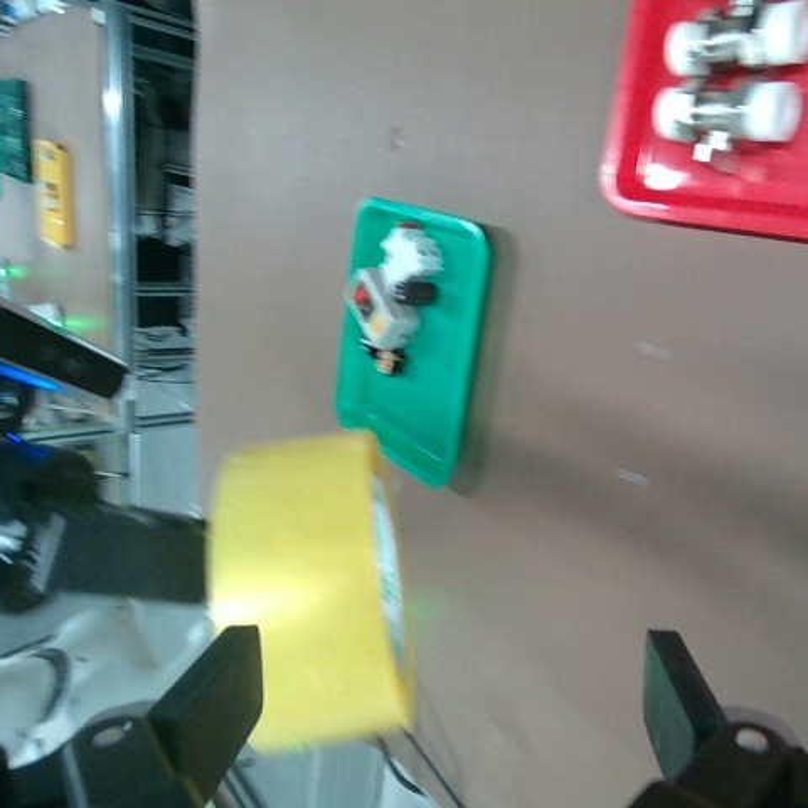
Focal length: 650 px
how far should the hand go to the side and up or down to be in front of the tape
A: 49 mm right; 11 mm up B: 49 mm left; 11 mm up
B
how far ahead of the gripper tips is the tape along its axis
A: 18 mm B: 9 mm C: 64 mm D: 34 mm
D
